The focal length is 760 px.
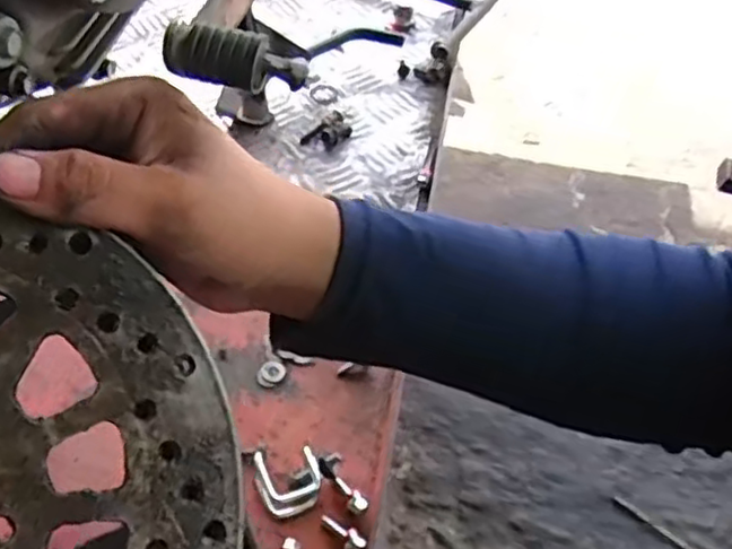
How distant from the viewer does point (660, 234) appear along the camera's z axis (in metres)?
1.167

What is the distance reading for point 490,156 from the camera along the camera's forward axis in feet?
4.046

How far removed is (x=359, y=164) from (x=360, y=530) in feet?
0.947

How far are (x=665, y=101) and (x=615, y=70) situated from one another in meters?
0.122

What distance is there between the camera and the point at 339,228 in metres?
0.296

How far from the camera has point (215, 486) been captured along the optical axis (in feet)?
0.774

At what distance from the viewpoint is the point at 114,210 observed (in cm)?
23.4

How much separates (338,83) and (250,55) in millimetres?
430

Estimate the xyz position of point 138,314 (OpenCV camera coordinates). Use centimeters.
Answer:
(-7.4, 1.3, 23.8)

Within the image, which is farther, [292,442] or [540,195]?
[540,195]

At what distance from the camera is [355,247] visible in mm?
302

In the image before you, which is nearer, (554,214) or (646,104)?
(554,214)

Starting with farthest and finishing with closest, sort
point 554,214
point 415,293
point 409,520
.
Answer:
point 554,214 > point 409,520 > point 415,293

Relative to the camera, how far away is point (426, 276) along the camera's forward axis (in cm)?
31.6

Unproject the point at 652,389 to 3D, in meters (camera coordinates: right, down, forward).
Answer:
(0.121, 0.049, 0.347)

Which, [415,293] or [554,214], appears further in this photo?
[554,214]

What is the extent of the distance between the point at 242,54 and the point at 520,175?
100.9cm

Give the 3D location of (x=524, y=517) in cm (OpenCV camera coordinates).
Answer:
(17.0, 26.8, 87.8)

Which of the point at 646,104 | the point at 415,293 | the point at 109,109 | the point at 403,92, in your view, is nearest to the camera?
the point at 109,109

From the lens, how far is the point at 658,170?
4.051 ft

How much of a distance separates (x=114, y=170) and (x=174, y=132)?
0.035 meters

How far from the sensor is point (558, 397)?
0.358 metres

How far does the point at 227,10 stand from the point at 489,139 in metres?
1.007
